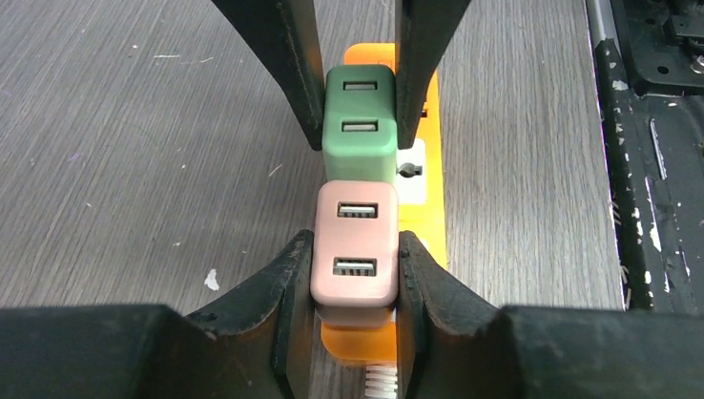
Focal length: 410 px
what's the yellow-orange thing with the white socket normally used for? It's normally used to supply mains power to devices plugged into it.
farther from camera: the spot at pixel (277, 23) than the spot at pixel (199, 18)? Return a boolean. false
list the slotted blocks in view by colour a pink one, a green one
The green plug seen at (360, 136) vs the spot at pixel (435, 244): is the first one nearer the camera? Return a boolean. true
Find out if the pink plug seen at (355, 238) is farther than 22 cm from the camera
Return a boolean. false
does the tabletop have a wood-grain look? Yes, the tabletop has a streaky wood-grain pattern.
